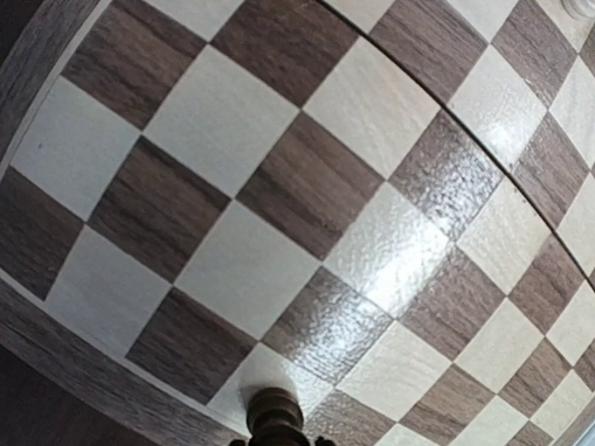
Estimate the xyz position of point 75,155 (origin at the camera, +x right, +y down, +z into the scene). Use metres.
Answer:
(-0.061, -0.019, 0.095)

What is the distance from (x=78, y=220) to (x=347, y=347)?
8.8 centimetres

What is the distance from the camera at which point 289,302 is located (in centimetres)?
11.1

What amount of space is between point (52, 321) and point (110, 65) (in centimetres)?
7.8

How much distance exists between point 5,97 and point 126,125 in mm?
41

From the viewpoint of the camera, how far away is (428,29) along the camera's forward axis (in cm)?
10.2

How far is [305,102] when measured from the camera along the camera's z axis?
10.2 centimetres

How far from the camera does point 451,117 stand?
0.354ft

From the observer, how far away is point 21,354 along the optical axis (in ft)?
0.338

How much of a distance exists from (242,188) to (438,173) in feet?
0.186

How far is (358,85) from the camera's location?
0.337 ft

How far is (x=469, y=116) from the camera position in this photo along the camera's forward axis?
0.108 m

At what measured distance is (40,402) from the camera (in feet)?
0.430

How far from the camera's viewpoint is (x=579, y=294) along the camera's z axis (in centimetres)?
12.7

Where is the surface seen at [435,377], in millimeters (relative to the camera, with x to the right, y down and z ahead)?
(48, 53, 124)

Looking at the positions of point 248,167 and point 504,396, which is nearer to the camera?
point 248,167

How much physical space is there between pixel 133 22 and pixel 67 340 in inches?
3.79

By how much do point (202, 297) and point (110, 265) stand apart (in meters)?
0.028

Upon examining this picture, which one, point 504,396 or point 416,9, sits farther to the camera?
point 504,396

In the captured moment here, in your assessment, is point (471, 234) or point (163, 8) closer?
point (163, 8)

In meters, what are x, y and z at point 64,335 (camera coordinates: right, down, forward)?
(-0.072, 0.034, 0.104)
